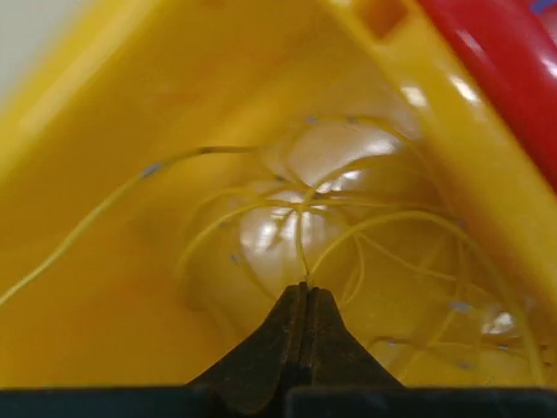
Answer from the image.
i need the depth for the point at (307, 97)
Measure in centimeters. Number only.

15.5

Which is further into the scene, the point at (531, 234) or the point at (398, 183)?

point at (398, 183)

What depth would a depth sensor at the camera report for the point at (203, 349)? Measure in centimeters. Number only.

17.0

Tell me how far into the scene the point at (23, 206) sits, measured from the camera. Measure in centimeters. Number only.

12.3

